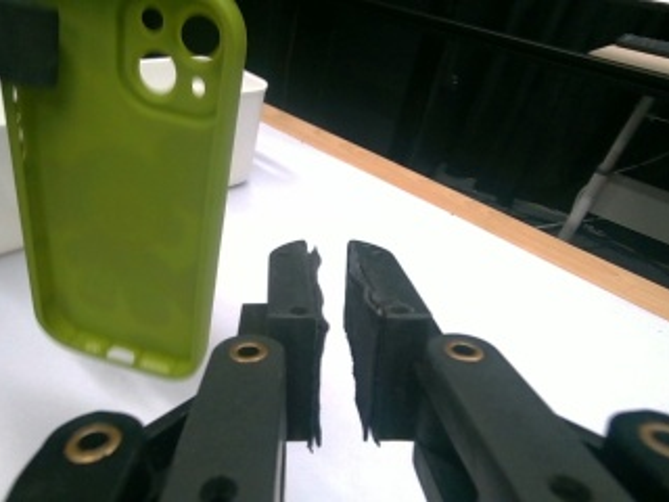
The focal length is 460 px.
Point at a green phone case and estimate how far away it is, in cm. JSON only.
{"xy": [124, 145], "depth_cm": 15.0}
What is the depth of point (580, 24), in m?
1.656
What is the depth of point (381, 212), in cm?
43.3
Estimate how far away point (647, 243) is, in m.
1.752
